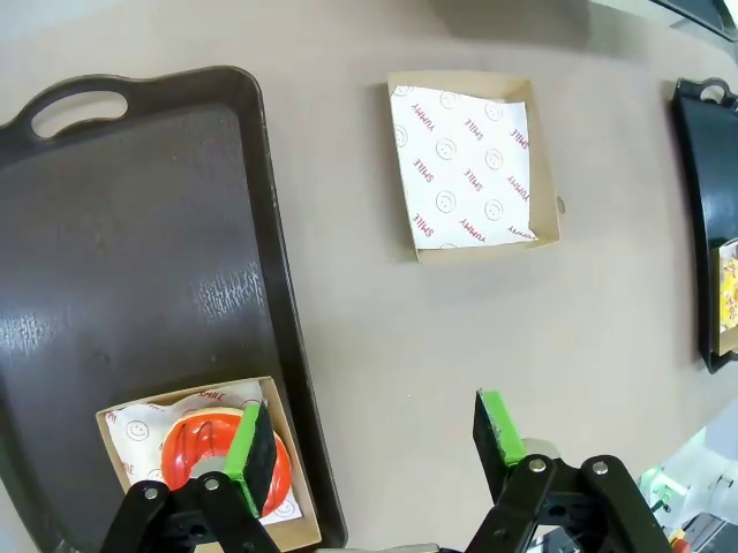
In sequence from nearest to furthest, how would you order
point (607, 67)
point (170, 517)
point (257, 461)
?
1. point (170, 517)
2. point (257, 461)
3. point (607, 67)

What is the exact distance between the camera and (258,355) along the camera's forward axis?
0.29 metres

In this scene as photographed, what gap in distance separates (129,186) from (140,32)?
0.429 ft

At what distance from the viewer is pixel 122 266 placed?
26.4 cm

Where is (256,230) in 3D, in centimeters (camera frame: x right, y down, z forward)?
(-7.9, -3.6, 28.6)

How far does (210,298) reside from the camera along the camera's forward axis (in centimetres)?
28.1

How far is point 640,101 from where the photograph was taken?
0.38 m

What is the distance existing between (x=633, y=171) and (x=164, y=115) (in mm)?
454

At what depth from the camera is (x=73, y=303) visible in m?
0.25

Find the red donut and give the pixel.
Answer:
[193, 453]

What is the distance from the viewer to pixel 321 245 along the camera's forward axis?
30.2 centimetres

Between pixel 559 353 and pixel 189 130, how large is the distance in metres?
0.37

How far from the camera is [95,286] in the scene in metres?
0.26

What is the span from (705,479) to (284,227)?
0.85 m

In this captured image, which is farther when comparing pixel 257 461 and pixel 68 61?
pixel 68 61

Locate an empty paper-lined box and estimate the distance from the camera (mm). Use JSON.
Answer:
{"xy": [472, 165], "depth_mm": 329}

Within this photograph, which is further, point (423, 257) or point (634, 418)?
point (634, 418)

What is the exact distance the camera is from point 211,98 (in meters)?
0.27

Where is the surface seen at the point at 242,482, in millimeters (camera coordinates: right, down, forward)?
(-33, 52, 96)
